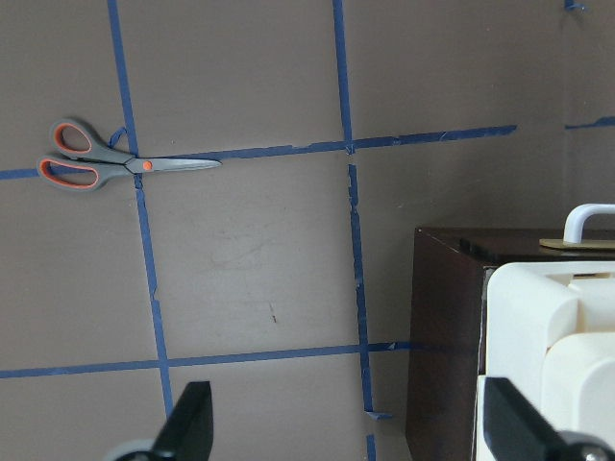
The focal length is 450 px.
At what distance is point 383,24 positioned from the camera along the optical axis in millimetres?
464

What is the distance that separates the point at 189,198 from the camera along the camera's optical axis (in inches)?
19.57

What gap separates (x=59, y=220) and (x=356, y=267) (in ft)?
1.109

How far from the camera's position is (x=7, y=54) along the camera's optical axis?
46.3 centimetres

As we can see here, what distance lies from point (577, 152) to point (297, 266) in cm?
33.4

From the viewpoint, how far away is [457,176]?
0.497m

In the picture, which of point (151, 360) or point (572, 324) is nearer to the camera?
point (572, 324)

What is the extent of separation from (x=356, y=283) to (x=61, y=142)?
0.360 meters

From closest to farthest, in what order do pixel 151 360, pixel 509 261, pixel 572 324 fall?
pixel 572 324
pixel 509 261
pixel 151 360

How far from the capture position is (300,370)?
1.774 ft

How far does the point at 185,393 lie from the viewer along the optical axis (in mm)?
128

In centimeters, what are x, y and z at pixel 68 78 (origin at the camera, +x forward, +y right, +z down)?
(46.9, -25.8, -15.9)

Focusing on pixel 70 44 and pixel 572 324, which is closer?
pixel 572 324

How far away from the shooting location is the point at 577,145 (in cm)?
49.1

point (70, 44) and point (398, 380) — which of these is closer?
point (70, 44)

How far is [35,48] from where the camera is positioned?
18.20 inches

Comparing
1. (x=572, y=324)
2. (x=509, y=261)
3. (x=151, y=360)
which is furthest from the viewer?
(x=151, y=360)

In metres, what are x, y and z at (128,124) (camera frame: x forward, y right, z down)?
(0.481, -0.200, -0.114)

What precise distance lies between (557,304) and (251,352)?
1.174ft

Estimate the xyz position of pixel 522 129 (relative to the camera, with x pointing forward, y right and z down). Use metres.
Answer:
(0.487, 0.224, -0.110)

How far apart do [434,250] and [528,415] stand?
1.093 feet

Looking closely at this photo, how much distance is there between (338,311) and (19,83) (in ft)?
1.391

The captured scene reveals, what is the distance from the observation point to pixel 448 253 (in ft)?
1.324
